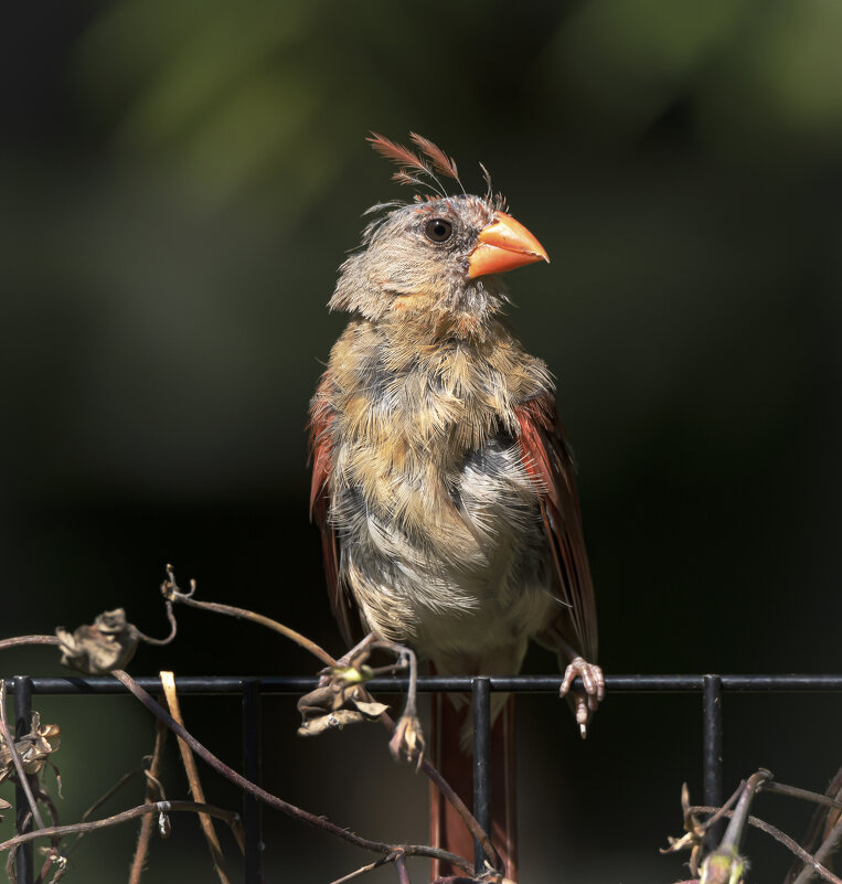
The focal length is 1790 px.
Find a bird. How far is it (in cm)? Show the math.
Location: (447, 469)
Opposite edges: (414, 132), (513, 877)
Apparent span = sqrt((513 - 414)^2 + (877 - 132)^2) = 752 px
Actual span ≈ 18.7 cm
Distance = focal length * actual span / apparent span = 1790 * 18.7 / 752 = 44.5 cm
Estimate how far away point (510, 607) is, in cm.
45.4
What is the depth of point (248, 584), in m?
0.551
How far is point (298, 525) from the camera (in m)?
0.562
